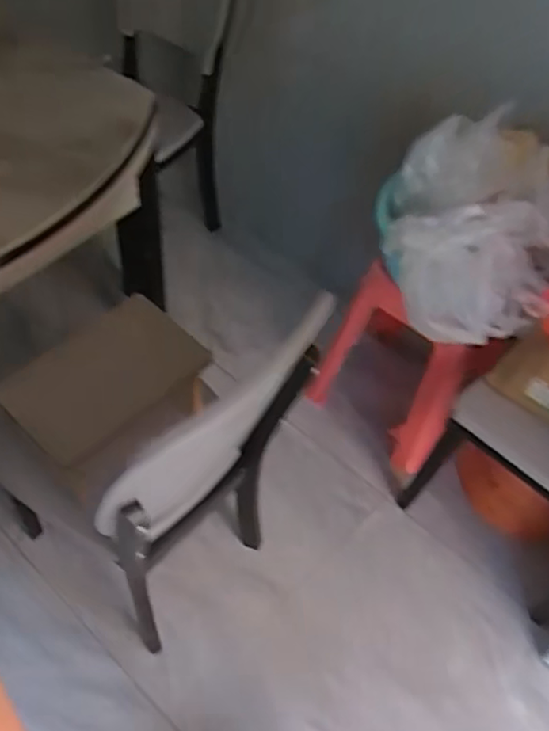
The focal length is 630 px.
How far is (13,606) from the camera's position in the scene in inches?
50.93

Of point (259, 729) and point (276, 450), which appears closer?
point (259, 729)

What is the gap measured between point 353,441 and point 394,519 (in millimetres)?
228

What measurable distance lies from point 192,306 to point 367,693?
1.083 meters

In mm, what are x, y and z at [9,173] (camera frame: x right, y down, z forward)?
(-470, -334, 1097)

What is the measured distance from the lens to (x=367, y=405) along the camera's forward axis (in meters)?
1.731

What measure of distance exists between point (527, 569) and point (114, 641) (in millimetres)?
975

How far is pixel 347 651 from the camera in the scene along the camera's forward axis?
1335 millimetres

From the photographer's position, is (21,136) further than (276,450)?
No

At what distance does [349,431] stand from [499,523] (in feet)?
1.385

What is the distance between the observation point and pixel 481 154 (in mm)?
1217

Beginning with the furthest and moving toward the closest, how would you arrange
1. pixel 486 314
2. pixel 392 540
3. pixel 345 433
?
pixel 345 433, pixel 392 540, pixel 486 314

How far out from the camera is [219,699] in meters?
1.241

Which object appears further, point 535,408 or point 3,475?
point 535,408

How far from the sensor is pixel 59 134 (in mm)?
1213

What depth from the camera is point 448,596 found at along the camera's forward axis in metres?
1.453

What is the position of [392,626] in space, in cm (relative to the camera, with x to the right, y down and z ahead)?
(25.8, 58.2, 138.1)

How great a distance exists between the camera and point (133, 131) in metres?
1.166

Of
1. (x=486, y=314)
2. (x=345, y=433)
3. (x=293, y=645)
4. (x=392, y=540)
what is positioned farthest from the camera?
(x=345, y=433)

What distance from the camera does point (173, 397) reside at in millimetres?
1004

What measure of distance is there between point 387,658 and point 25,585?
0.821m

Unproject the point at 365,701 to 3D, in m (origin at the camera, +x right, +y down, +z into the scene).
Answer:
(0.186, 0.694, 1.255)

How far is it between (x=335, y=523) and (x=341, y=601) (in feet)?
0.639
